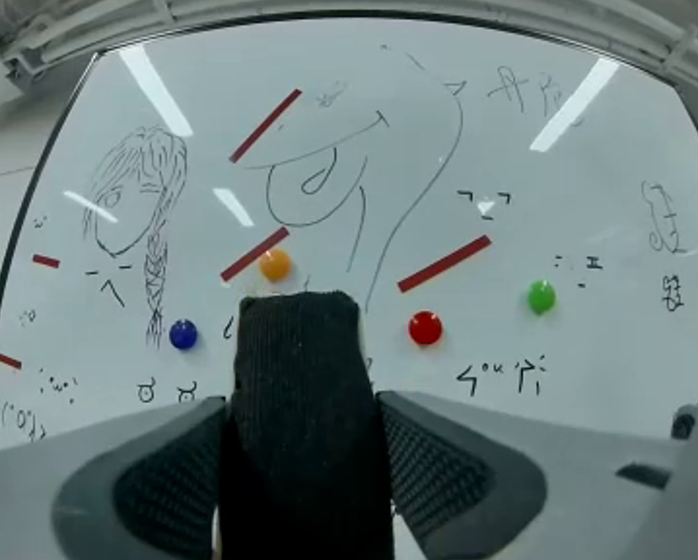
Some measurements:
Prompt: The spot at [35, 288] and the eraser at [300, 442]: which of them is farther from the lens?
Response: The spot at [35, 288].

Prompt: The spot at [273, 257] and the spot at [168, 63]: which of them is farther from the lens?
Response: The spot at [168, 63].

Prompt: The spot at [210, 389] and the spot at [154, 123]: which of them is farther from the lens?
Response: The spot at [154, 123].

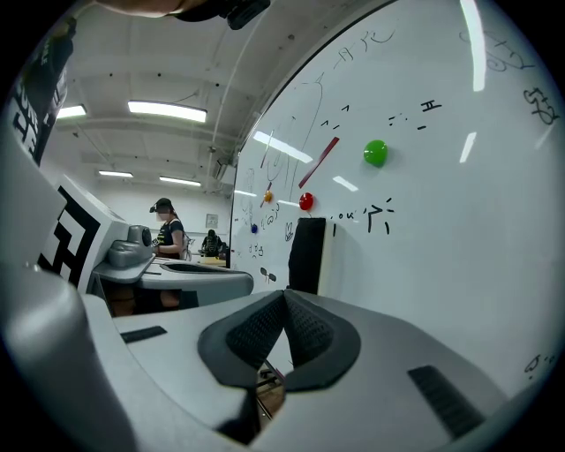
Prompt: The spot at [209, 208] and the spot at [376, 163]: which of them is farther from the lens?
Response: The spot at [209, 208].

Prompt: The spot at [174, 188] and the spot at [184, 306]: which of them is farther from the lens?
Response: The spot at [174, 188].

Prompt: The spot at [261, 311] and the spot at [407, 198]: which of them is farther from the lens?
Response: The spot at [407, 198].

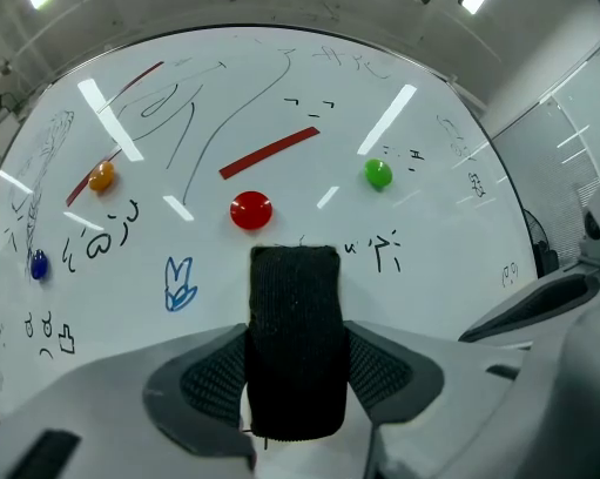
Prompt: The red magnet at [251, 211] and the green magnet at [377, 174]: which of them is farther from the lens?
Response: The green magnet.

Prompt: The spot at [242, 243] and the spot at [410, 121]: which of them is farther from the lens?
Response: The spot at [410, 121].

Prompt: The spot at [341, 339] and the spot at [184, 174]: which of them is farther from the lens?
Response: The spot at [184, 174].

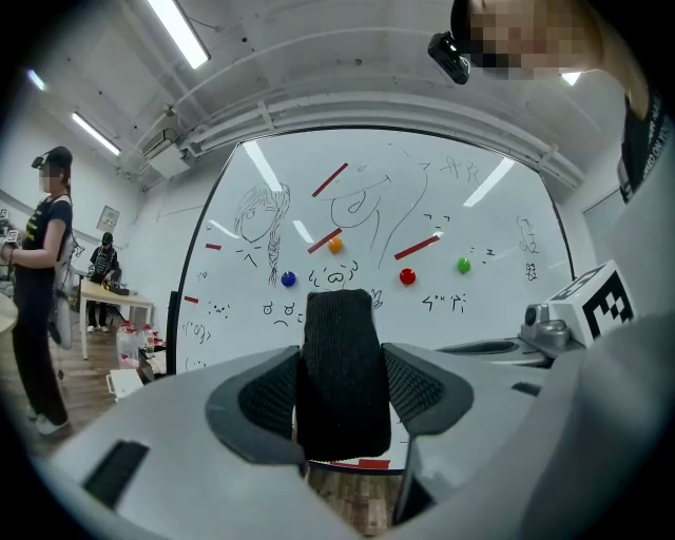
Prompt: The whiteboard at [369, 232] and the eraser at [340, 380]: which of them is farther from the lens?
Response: The whiteboard.

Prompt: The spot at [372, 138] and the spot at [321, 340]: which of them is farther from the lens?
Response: The spot at [372, 138].

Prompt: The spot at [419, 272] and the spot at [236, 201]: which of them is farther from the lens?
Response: The spot at [236, 201].

